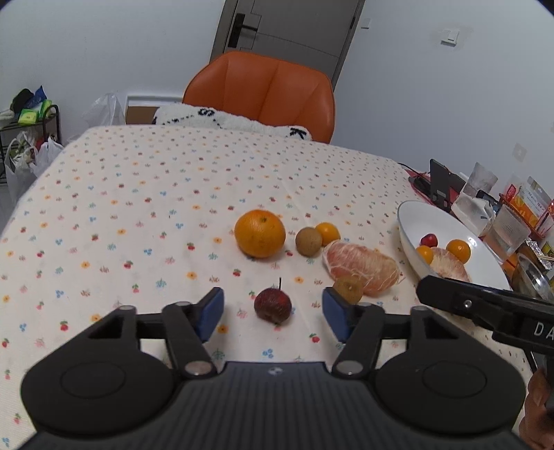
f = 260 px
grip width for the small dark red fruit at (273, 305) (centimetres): 2.6
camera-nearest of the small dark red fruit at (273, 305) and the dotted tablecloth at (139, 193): small dark red fruit
